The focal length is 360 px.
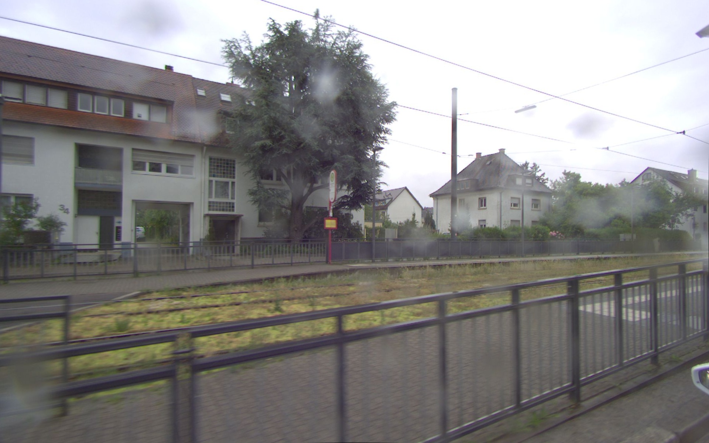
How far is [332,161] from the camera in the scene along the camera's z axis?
2370 cm

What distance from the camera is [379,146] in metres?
14.7

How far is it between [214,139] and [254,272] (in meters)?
14.5

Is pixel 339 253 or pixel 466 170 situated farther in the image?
pixel 466 170

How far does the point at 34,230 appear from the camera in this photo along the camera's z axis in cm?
1497

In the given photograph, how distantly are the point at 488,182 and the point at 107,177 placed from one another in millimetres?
40834

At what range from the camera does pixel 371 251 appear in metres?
14.9

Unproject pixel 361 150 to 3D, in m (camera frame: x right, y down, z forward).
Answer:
(0.29, -4.63, 23.59)

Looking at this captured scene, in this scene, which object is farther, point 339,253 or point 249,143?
point 249,143

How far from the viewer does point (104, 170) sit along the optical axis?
65.3 feet

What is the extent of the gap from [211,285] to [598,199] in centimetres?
4750

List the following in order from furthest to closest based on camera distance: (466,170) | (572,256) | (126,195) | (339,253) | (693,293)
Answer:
1. (466,170)
2. (126,195)
3. (572,256)
4. (339,253)
5. (693,293)

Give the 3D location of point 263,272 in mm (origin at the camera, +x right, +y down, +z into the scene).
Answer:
(-2719, 1349, 10605)

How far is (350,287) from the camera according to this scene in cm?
955

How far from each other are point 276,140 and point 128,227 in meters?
9.82

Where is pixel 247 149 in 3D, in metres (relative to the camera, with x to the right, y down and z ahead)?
(-6.44, -4.20, 21.27)

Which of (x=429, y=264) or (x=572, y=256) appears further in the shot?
(x=572, y=256)

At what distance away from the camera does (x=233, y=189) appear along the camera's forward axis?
23.4 m

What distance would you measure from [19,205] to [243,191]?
426 inches

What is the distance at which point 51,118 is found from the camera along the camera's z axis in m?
18.3

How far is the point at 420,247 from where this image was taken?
16484mm

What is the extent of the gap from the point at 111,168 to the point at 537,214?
45.7m

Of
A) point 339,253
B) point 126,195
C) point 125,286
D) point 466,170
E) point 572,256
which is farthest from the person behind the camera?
point 466,170
